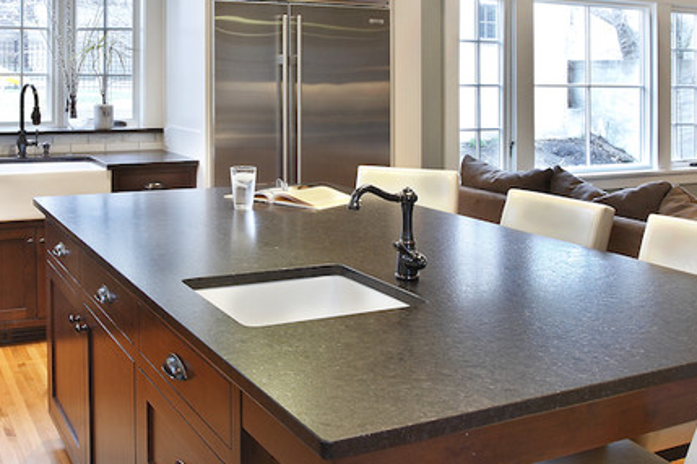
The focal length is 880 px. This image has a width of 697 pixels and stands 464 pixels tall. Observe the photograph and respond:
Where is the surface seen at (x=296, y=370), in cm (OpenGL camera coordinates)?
(-8, -22, -138)

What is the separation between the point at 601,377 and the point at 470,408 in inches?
10.2

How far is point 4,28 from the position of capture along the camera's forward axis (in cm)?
509

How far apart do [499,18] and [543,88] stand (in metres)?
0.71

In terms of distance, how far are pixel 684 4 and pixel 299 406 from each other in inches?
276

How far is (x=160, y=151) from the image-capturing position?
5.42 meters

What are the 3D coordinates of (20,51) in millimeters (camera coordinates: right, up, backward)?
(-2000, 1103, -5148)

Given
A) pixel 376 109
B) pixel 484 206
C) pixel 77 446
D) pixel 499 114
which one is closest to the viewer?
pixel 77 446

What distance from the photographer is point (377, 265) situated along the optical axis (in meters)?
2.17

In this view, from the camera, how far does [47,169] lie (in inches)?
172

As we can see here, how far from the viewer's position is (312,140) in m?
5.11

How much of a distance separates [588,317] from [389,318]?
383 millimetres

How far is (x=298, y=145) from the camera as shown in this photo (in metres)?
5.06

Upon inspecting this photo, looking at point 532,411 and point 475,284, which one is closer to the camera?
point 532,411

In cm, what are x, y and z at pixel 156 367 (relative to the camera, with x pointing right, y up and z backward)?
(-42, -29, -187)

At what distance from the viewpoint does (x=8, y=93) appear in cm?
515

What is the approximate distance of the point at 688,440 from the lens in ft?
6.69

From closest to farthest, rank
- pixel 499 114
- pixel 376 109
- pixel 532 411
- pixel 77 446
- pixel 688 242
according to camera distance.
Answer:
1. pixel 532 411
2. pixel 688 242
3. pixel 77 446
4. pixel 376 109
5. pixel 499 114

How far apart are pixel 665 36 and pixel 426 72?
2.52 metres

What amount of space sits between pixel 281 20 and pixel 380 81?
755 millimetres

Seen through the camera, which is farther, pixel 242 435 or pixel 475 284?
pixel 475 284

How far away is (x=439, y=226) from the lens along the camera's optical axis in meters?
2.82
